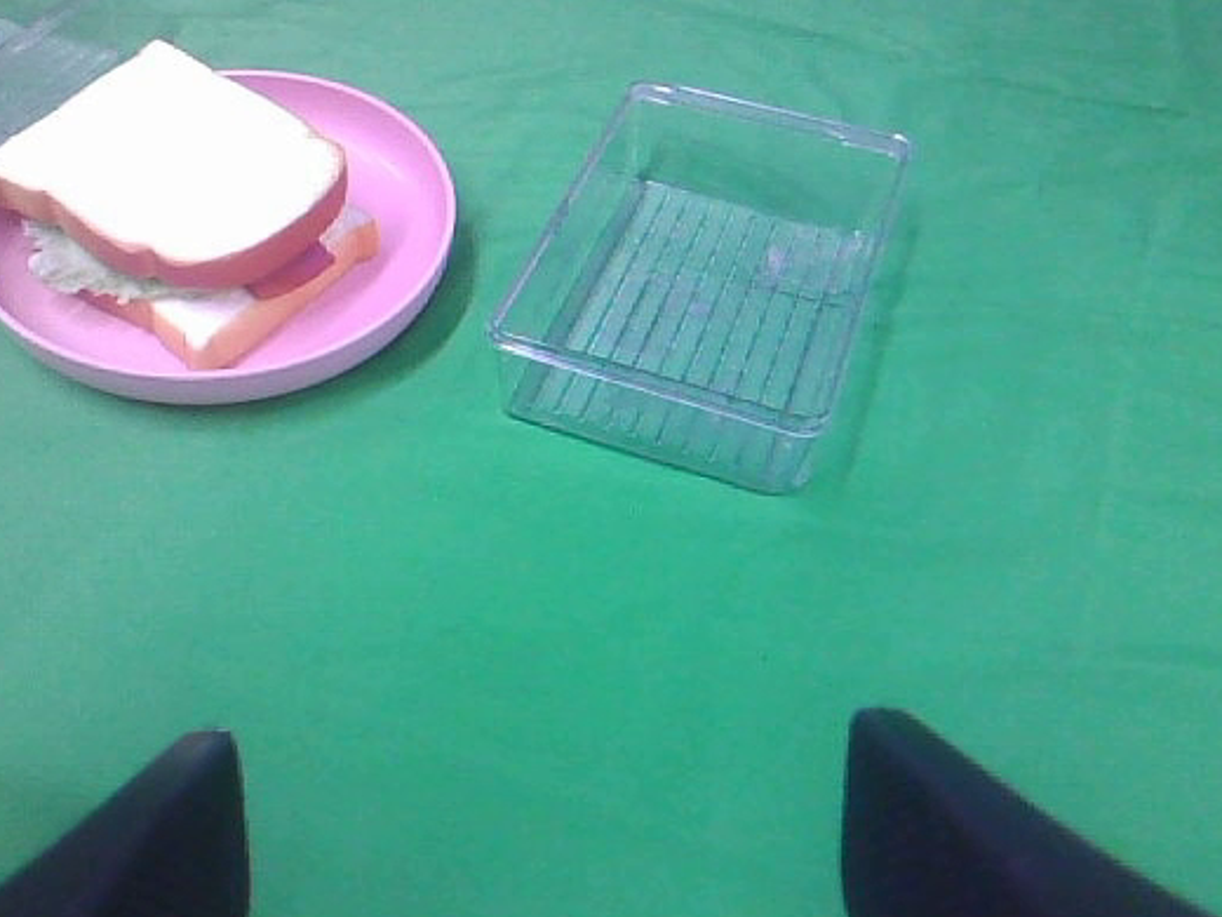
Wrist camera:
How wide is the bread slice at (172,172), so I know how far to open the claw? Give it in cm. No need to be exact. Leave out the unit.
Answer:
12
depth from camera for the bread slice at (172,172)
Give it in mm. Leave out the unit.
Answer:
480
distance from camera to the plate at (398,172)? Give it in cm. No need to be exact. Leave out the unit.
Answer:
55
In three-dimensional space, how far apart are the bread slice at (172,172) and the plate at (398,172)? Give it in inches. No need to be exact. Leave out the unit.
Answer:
4
